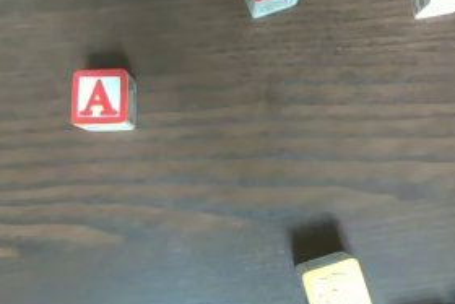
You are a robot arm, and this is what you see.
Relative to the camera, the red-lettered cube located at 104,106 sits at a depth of 284 millimeters.
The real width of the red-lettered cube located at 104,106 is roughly 34 millimeters.
